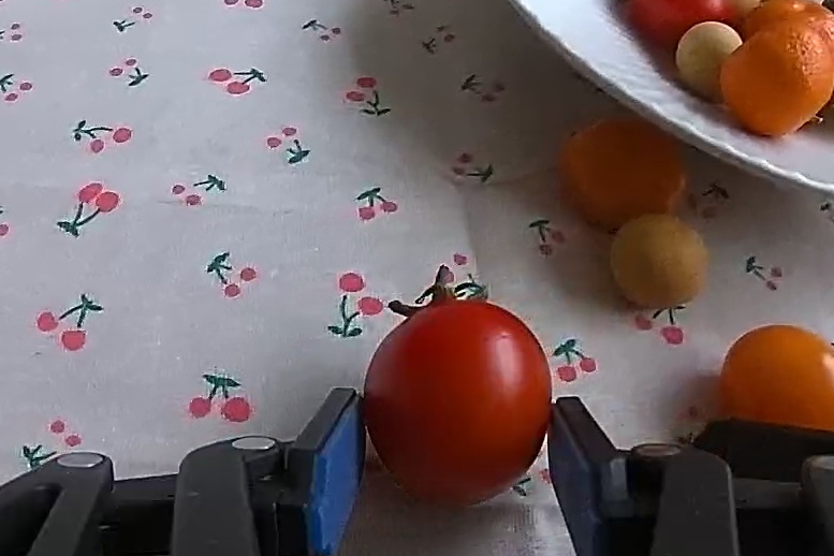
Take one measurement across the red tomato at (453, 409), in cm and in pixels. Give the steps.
True size ≈ 4.0 cm
Endpoints: (410, 495), (504, 309)
Size in pixels = √((504 - 410)² + (495 - 309)²) = 208 px
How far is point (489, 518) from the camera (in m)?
0.166
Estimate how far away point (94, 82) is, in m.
0.233
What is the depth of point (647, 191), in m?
0.215
